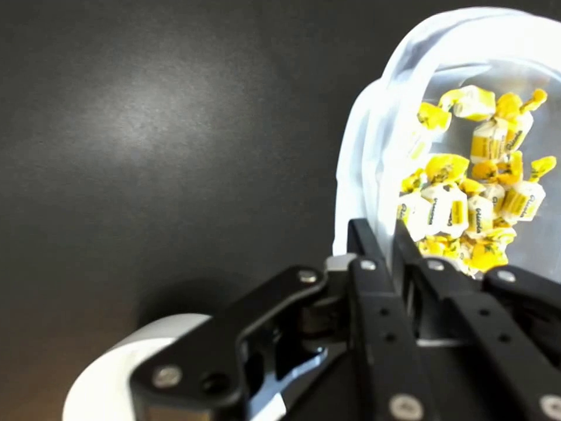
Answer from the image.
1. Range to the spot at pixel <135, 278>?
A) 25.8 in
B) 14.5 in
B
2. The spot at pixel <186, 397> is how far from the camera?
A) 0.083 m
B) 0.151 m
A
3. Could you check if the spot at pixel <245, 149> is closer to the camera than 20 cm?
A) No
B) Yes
A
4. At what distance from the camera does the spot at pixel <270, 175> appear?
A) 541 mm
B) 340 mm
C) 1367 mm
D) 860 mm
B
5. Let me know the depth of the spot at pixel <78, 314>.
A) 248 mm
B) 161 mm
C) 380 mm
C
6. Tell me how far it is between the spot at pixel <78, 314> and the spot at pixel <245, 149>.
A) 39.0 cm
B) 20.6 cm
B
